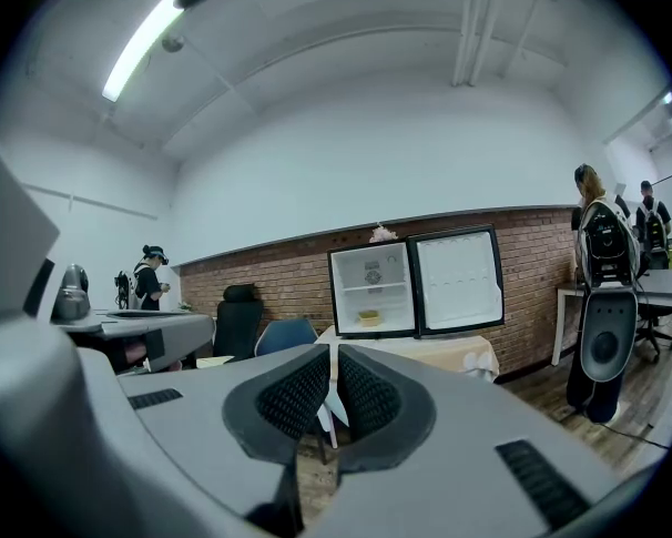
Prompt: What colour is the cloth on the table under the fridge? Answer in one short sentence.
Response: The cloth is cream.

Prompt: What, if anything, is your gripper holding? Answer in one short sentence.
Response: My gripper isn't holding anything.

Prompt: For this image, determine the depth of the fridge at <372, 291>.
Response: Measured from the camera, the fridge at <372, 291> is 41.3 inches away.

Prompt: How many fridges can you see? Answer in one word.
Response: One

